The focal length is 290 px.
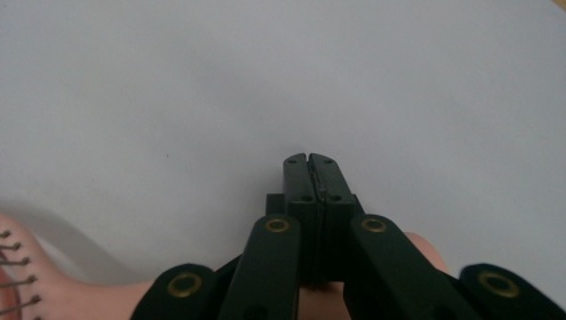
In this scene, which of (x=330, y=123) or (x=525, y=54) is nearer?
(x=330, y=123)

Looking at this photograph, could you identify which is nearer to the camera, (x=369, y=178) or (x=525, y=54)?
(x=369, y=178)

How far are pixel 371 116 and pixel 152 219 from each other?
0.329 ft

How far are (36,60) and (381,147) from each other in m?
0.14

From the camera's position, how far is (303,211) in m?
0.07

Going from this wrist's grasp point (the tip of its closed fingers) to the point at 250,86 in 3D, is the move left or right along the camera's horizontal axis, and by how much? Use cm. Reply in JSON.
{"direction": "left", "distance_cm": 2.2}

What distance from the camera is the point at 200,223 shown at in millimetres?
101

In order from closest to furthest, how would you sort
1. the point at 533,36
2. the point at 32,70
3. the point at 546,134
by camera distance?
the point at 32,70
the point at 546,134
the point at 533,36

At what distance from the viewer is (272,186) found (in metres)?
0.11

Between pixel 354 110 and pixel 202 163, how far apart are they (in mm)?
71

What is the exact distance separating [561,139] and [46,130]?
0.806 feet

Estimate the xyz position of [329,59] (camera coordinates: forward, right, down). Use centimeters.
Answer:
(13.8, 2.2, -4.8)

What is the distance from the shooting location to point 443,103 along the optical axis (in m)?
0.15

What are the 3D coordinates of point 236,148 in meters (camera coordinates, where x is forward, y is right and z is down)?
(0.112, -0.018, -0.004)

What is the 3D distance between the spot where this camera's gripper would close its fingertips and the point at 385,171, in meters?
0.04

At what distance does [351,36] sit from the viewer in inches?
5.75

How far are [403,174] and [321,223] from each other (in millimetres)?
68

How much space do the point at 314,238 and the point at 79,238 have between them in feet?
0.24

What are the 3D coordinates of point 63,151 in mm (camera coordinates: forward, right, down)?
(96, -73, -3)

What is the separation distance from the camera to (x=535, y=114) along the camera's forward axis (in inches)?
6.46

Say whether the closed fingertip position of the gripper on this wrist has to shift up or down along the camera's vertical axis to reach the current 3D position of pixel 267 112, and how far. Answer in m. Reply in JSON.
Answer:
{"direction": "up", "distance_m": 0.026}

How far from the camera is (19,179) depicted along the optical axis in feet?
0.30

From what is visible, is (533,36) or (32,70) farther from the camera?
(533,36)

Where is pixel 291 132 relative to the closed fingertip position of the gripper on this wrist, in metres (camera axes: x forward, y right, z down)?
(0.008, -0.005, -0.018)

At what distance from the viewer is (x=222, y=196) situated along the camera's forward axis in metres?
0.10

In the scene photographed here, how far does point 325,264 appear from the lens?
0.256 ft

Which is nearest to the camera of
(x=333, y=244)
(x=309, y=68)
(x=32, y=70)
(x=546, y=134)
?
(x=333, y=244)
